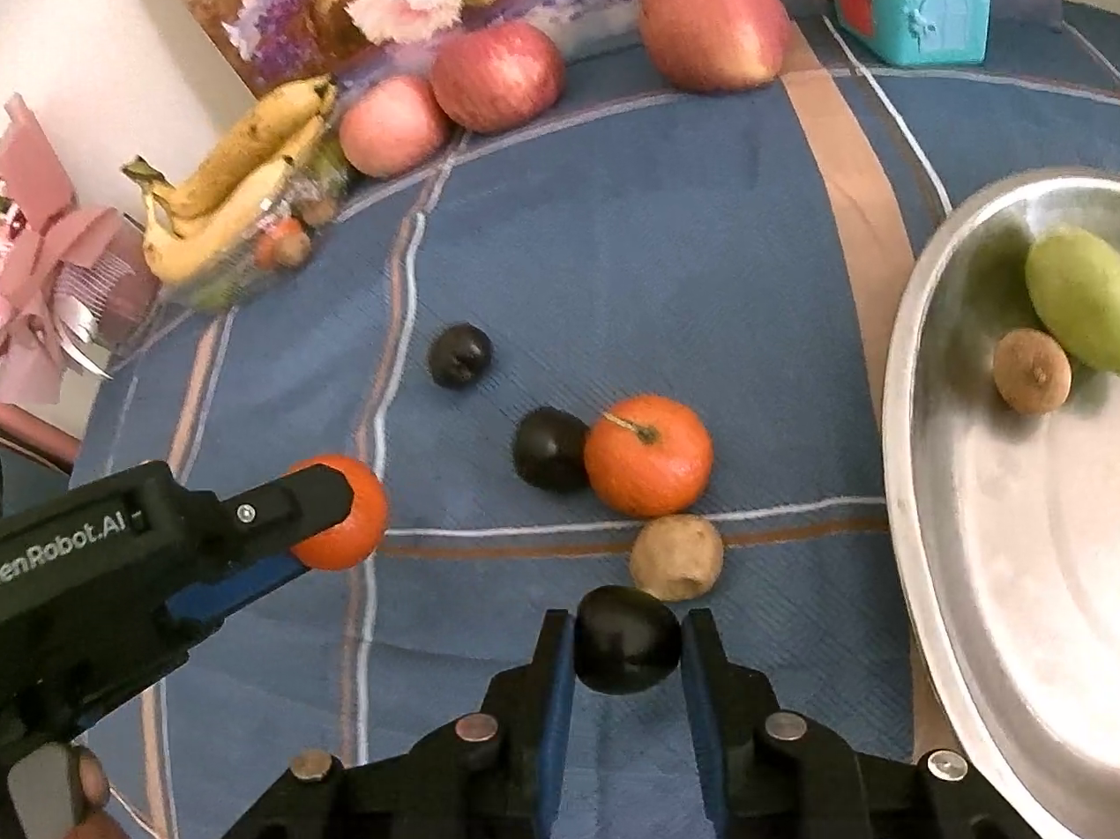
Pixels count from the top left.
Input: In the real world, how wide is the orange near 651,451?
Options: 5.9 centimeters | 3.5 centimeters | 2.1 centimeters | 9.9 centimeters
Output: 3.5 centimeters
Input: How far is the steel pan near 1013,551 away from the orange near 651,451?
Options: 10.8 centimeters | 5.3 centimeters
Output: 10.8 centimeters
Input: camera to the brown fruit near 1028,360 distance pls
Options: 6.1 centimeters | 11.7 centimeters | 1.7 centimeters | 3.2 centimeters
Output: 11.7 centimeters
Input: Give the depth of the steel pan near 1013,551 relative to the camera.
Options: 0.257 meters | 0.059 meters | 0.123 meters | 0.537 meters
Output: 0.123 meters
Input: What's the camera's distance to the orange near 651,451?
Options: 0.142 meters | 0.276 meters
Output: 0.142 meters
